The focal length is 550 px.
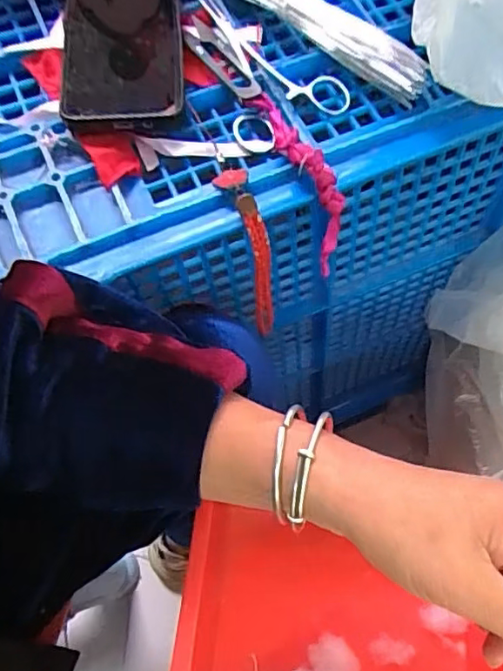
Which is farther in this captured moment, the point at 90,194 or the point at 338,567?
the point at 338,567

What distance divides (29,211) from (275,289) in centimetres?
18.9

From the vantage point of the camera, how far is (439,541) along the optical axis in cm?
21.6

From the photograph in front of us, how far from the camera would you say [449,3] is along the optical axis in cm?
36.7

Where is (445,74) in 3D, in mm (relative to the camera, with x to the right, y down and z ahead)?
(131, -162, 388)

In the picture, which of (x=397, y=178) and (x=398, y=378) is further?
(x=398, y=378)

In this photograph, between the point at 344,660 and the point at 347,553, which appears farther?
the point at 347,553

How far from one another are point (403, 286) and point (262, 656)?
375 mm

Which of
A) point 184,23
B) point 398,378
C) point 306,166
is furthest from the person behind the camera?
point 398,378

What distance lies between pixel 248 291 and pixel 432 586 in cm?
29.9

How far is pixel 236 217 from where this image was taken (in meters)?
0.381

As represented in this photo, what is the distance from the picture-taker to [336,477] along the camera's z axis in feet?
0.817

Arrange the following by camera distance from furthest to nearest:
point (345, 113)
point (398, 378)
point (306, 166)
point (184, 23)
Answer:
point (398, 378), point (184, 23), point (345, 113), point (306, 166)

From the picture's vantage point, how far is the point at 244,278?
457 millimetres

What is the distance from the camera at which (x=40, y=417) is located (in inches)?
12.19

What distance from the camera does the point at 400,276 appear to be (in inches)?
21.45

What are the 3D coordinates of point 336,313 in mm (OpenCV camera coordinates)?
(88, -13, 545)

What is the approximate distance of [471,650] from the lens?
39.4cm

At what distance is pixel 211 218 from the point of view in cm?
38.4

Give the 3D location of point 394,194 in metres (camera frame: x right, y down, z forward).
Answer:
(0.116, -0.100, 0.444)

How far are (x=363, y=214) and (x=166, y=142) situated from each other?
15.1cm

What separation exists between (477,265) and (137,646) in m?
0.650

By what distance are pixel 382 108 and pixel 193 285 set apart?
0.183 m
